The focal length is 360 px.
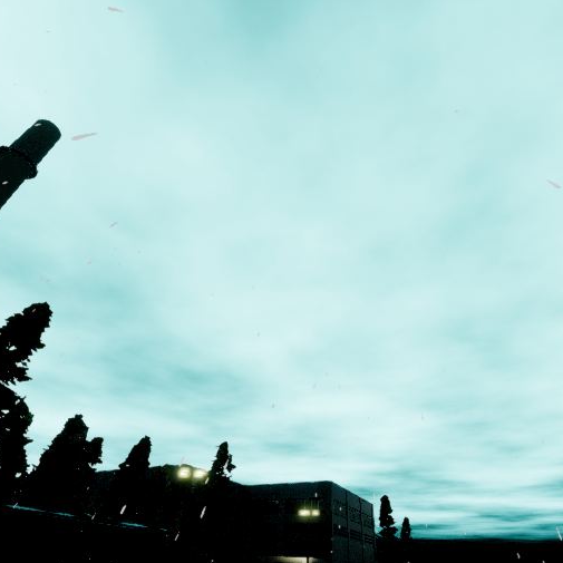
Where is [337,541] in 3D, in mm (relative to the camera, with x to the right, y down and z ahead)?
(8864, 39749, 53611)

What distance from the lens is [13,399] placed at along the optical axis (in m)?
24.2

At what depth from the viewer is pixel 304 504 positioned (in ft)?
185

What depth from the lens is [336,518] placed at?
181ft

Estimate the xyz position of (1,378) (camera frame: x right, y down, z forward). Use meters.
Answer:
(-16.66, 5.90, 22.76)

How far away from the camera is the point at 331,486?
184ft

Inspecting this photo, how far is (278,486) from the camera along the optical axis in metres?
59.9

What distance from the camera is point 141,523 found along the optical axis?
17.6 m

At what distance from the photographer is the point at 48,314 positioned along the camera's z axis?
2612 cm

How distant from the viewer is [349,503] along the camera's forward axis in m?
61.8

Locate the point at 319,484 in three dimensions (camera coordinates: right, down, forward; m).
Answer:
(6.50, 32.85, 56.94)

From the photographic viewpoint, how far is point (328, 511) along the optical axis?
53838mm
